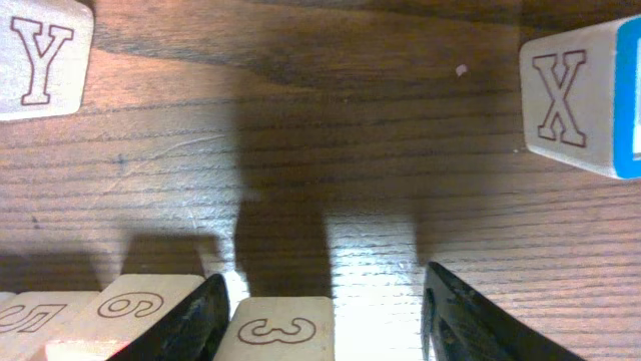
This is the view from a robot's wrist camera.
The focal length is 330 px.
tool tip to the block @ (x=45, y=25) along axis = 1.0 cm
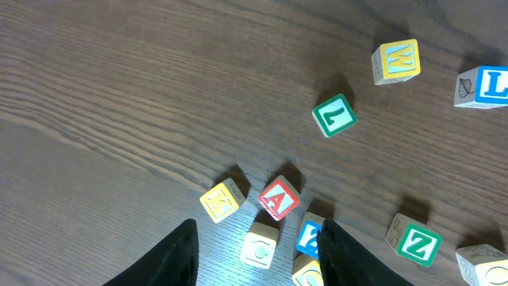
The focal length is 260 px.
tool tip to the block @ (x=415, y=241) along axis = 9.0 cm
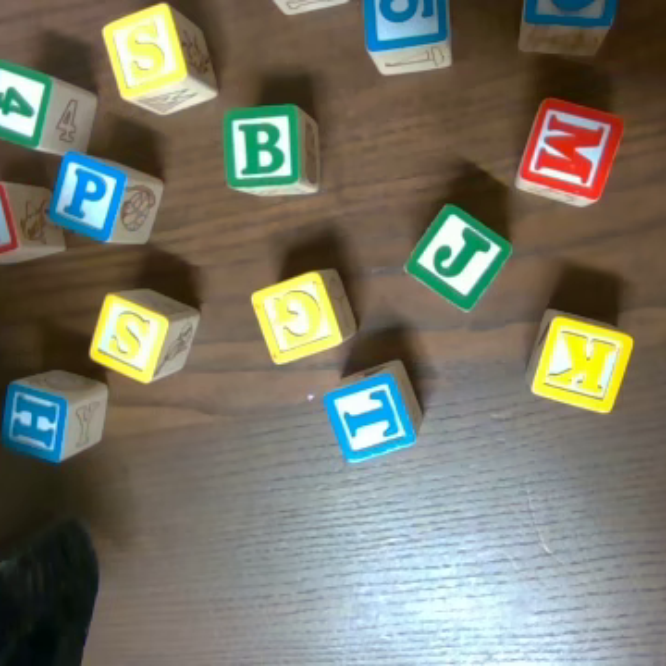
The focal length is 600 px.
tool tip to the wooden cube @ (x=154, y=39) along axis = 18.6 cm
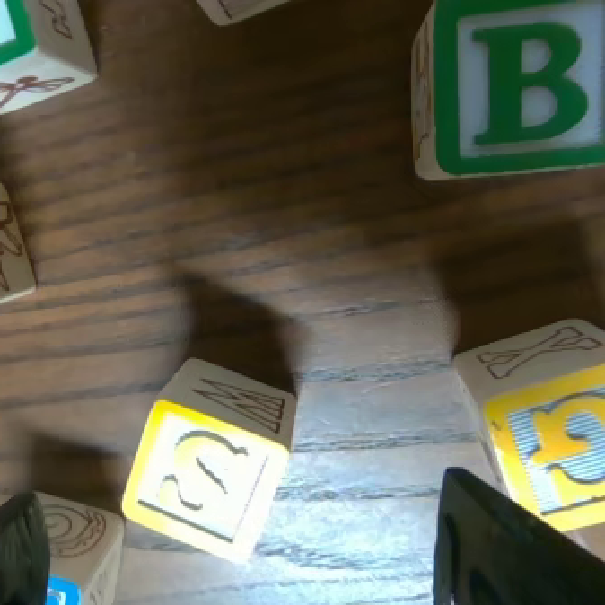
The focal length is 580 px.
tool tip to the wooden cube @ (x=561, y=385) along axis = 2.0 cm
